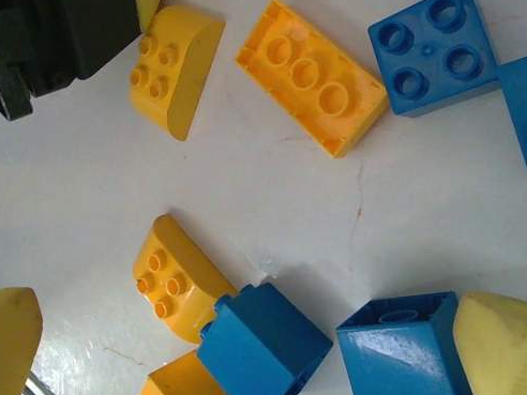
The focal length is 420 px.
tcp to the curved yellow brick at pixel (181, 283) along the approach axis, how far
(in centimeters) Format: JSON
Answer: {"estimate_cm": 8.0}
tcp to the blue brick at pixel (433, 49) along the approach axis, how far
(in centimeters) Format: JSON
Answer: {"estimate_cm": 6.0}
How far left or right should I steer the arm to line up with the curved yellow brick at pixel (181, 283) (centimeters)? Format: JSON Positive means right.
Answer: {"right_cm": -3.0}
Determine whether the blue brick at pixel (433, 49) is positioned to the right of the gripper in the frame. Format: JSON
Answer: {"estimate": true}
